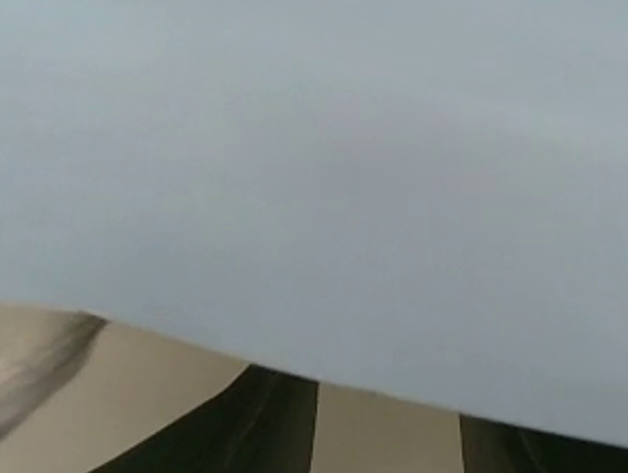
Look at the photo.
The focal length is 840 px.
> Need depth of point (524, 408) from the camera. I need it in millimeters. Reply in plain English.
Point (524, 408) has a depth from the camera of 101 millimeters.
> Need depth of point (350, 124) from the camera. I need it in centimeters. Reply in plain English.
Along the camera's viewing axis, point (350, 124) is 14.6 centimeters out.
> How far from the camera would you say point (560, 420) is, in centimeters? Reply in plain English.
Relative to the camera, point (560, 420) sits at a depth of 10.1 centimeters.
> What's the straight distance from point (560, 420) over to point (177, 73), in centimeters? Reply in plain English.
The 3D distance between point (560, 420) and point (177, 73) comes to 9.3 centimeters.
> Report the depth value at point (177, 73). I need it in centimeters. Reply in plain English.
The camera is separated from point (177, 73) by 15.5 centimeters.
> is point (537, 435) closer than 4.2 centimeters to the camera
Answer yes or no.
No
